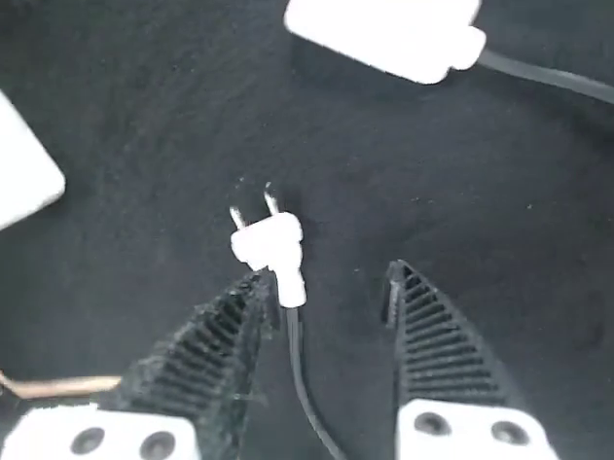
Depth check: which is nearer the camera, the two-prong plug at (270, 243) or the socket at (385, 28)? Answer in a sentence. Comparing the two-prong plug at (270, 243) with the socket at (385, 28), the nearer to the camera is the socket.
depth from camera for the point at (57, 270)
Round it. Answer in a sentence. The picture puts the point at (57, 270) at a depth of 7 inches.
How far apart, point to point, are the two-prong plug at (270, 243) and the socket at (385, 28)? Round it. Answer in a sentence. The vector from the two-prong plug at (270, 243) to the socket at (385, 28) has a length of 3 inches.
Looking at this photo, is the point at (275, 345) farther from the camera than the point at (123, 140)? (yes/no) yes
